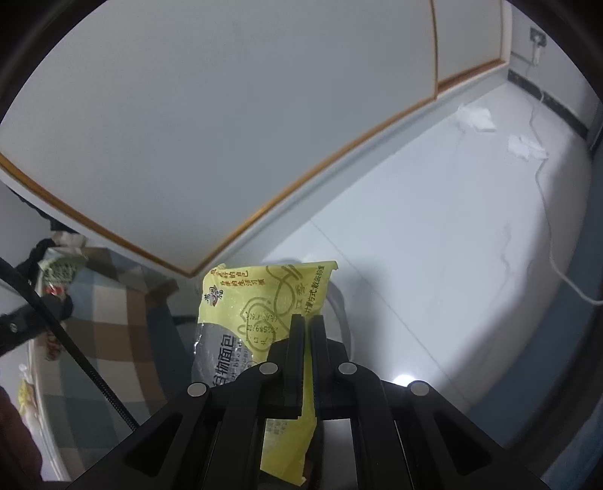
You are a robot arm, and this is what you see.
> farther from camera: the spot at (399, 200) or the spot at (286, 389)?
Out of the spot at (399, 200) and the spot at (286, 389), the one further from the camera is the spot at (399, 200).
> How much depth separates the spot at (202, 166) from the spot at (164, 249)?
Subtracting the depth of the spot at (202, 166) from that of the spot at (164, 249) gives 6.1 centimetres.
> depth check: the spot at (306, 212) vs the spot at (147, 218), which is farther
In terms of distance to the camera, between the spot at (306, 212) and the spot at (147, 218) the larger belongs to the spot at (306, 212).
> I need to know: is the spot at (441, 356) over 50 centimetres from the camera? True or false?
False.
